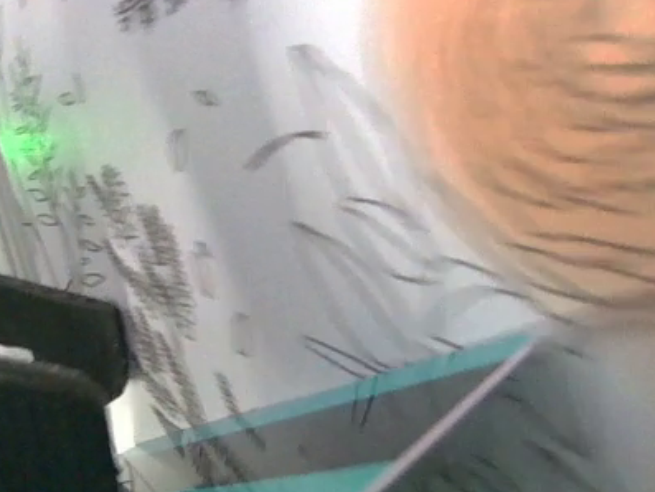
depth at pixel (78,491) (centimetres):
7
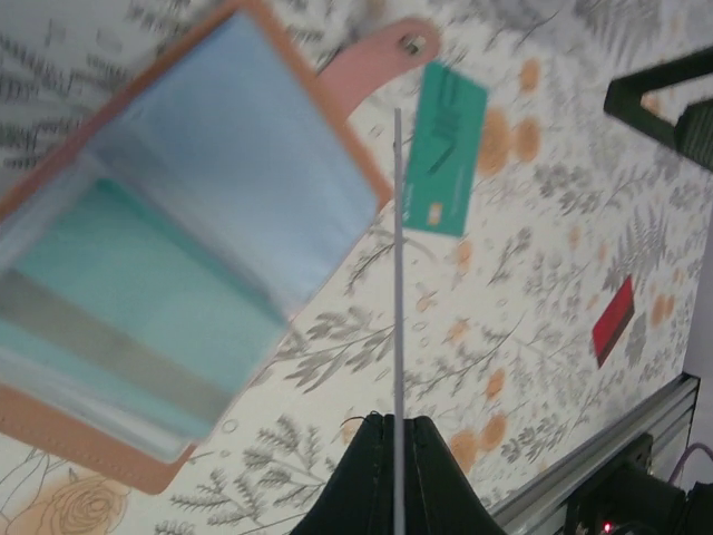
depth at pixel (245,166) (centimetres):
19
